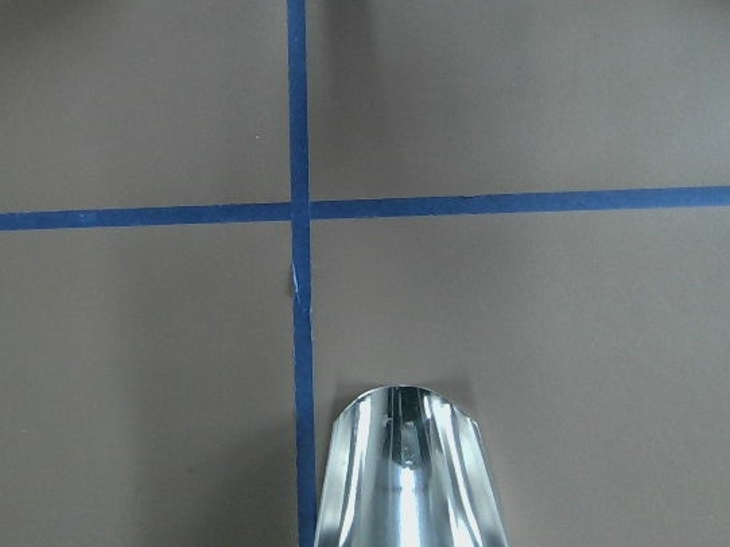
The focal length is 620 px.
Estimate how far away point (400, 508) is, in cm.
30.4
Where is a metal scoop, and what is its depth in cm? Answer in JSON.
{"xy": [408, 492], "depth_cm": 30.5}
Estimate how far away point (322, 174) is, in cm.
33.9
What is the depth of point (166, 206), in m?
0.35
